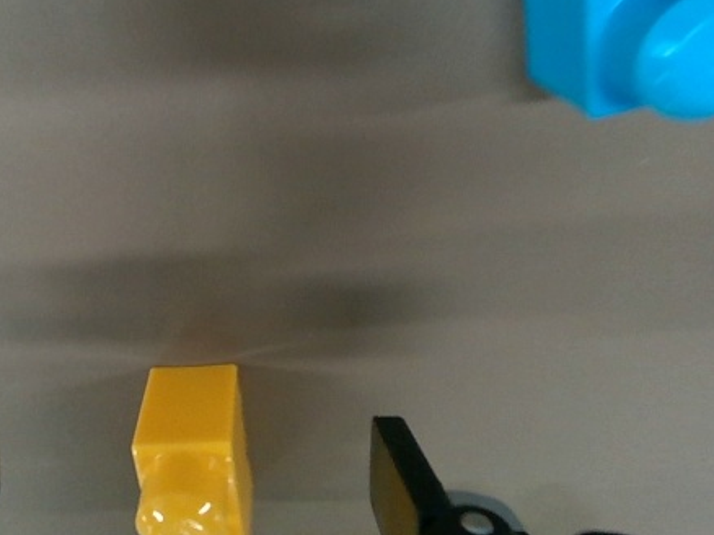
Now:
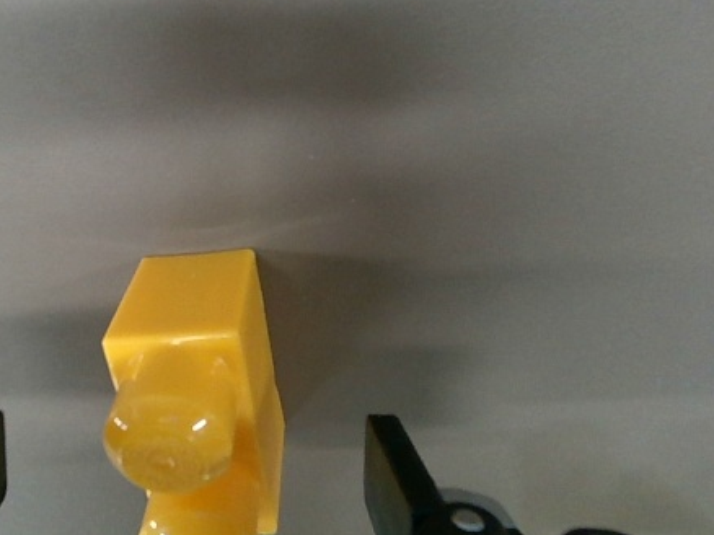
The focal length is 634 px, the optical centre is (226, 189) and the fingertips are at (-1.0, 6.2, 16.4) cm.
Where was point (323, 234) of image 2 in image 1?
[288, 354]
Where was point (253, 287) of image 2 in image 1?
[235, 395]
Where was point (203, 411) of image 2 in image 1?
[204, 501]
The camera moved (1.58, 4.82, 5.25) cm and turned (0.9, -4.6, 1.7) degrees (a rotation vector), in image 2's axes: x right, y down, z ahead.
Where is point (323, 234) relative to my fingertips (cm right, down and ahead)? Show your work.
Same point in image 1: (288, 354)
Lens distortion: small
Corrected for the turn = (288, 354) rotated by (-0.9, 4.6, -1.7) degrees = (345, 364)
Shift in y = 364 - 234 = 130 px
Pixels from centre = 364 - 189 = 175 px
Depth = (focal length · move down - pixels from centre · move ahead) / shift = (634 · 4.82 - 175 · 5.25) / 130 = (3055.88 - 918.75) / 130 = 2137.13 / 130 = 16.4 cm
Right of the camera = (x - centre x) · depth / focal length = (323 - 226) · 16.4 / 634 = 2.5 cm
Down from the camera = (y - centre y) · depth / focal length = (234 - 189) · 16.4 / 634 = 1.2 cm
Offset = (right, down, depth) - fingertips = (2.5, 1.2, 16.4) - (-1.0, 6.2, 16.4) = (3.5, -5.0, 0.0) cm
Between the fingers? no
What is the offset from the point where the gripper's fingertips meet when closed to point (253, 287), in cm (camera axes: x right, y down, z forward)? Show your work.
Same point in image 1: (235, 395)
Lens distortion: small
Corrected for the turn = (235, 395) rotated by (-0.9, 4.6, -1.7) degrees = (293, 406)
Shift in y = 406 - 287 = 119 px
Pixels from centre = 406 - 189 = 217 px
Depth = (focal length · move down - pixels from centre · move ahead) / shift = (634 · 4.82 - 217 · 5.25) / 119 = (3055.88 - 1139.25) / 119 = 1916.63 / 119 = 16.1 cm
Right of the camera = (x - centre x) · depth / focal length = (253 - 226) · 16.1 / 634 = 0.7 cm
Down from the camera = (y - centre y) · depth / focal length = (287 - 189) · 16.1 / 634 = 2.5 cm
Offset = (right, down, depth) - fingertips = (0.7, 2.5, 16.1) - (-1.0, 6.2, 16.4) = (1.7, -3.7, -0.3) cm
Between the fingers? no
